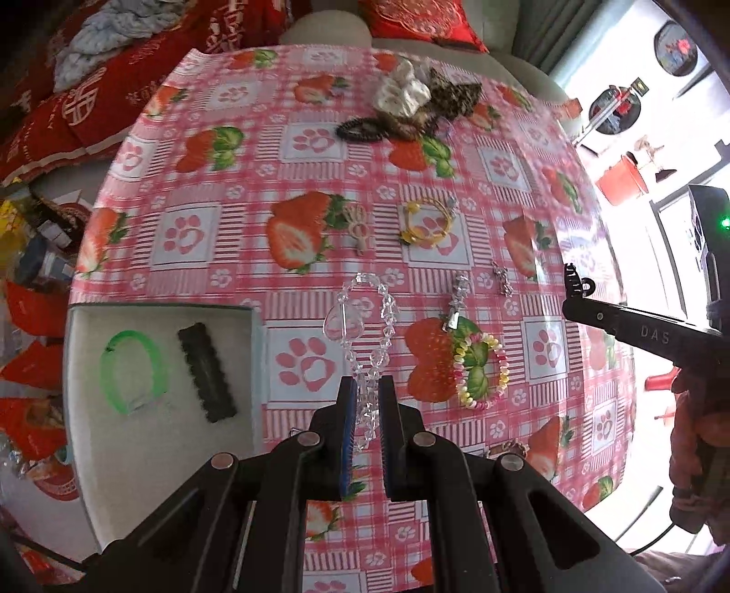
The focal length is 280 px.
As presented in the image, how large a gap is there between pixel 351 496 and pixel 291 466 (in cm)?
18.2

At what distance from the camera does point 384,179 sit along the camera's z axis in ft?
0.912

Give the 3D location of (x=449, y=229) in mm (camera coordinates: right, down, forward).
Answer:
(85, -86, 277)

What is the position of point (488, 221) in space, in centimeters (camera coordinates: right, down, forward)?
(13.8, -10.4, 29.1)

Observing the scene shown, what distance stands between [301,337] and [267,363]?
1.42 inches

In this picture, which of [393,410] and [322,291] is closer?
[393,410]

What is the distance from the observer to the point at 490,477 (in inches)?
2.62

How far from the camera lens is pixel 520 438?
0.240m

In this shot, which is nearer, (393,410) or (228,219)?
(393,410)

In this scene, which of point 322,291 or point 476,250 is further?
point 476,250

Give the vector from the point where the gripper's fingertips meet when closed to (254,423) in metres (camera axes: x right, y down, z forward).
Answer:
(-0.080, 0.045, 0.046)

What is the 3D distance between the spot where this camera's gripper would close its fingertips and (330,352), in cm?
10.4

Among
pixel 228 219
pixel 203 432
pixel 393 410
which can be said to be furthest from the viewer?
pixel 228 219

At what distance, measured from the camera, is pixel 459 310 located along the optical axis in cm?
25.8

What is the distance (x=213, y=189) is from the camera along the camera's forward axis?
0.243 metres

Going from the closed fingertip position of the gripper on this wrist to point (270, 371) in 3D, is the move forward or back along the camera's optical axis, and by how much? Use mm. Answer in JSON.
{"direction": "forward", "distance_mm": 87}

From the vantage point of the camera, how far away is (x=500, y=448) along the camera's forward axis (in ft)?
0.769

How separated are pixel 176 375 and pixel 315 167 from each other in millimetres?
244

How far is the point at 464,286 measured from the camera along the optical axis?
0.259 metres

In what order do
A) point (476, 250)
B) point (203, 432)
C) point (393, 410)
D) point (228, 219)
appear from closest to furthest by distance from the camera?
point (393, 410) < point (203, 432) < point (228, 219) < point (476, 250)

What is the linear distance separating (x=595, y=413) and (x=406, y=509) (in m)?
0.275

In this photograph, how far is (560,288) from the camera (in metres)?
0.290

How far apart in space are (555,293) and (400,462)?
31.0 centimetres

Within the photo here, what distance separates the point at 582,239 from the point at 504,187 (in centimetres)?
15.4

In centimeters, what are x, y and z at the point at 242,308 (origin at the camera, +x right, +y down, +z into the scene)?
(-9.3, -0.3, 19.2)

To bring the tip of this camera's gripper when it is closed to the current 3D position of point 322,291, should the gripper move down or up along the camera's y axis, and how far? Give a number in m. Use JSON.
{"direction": "up", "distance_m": 0.052}

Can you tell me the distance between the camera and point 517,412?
246 mm
